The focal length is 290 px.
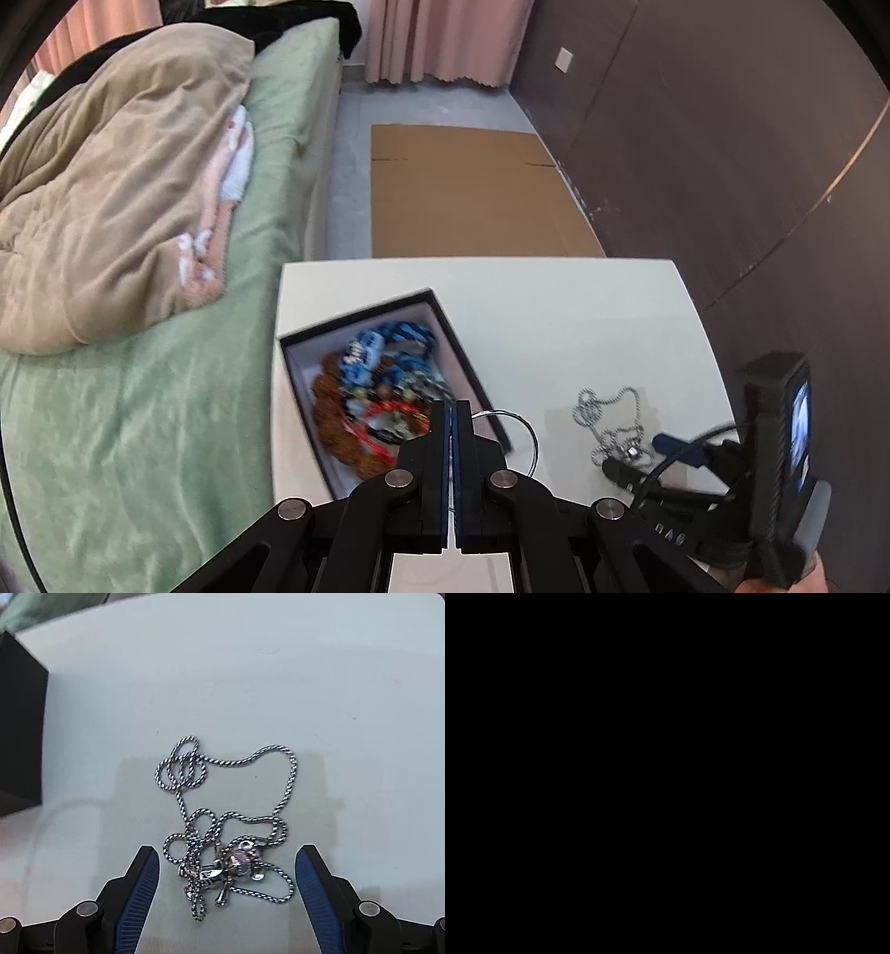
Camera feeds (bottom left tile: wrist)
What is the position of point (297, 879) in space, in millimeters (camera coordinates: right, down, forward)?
(30, 42, 107)

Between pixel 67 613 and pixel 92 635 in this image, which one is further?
pixel 67 613

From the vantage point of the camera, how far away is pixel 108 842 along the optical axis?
0.145 m

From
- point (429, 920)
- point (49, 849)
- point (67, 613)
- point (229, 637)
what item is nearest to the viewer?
point (429, 920)

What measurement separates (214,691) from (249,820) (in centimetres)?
7.6

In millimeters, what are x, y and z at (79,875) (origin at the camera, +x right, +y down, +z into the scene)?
(-80, 57, 142)

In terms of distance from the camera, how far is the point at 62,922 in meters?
0.067

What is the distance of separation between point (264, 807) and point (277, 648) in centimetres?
9.7

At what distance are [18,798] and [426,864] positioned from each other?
0.230 m

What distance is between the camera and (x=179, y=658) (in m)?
0.174

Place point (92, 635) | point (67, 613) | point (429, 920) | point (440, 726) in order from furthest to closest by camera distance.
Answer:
1. point (67, 613)
2. point (92, 635)
3. point (440, 726)
4. point (429, 920)

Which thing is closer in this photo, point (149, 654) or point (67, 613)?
point (149, 654)

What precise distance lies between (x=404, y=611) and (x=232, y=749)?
0.163 m

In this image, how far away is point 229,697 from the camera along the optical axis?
15.9 cm

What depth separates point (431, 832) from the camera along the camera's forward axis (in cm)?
11.5

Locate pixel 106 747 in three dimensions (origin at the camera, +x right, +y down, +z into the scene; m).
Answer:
(-0.069, -0.016, 0.164)

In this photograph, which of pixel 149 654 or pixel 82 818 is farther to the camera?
pixel 149 654

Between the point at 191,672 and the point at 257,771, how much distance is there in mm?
74

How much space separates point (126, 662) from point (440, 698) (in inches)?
7.96

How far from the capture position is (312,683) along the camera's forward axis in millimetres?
152

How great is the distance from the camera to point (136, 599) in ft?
0.674

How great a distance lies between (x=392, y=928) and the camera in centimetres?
6.1

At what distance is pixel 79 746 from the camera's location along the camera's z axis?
6.62 inches
